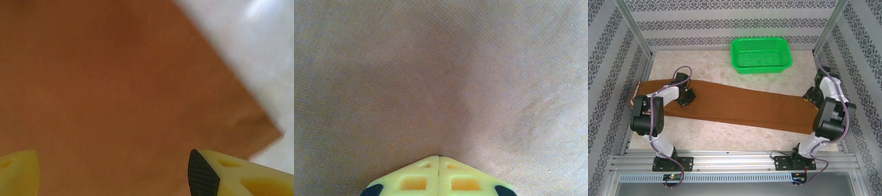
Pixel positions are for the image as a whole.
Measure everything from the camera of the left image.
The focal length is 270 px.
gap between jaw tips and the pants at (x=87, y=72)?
0.069 m
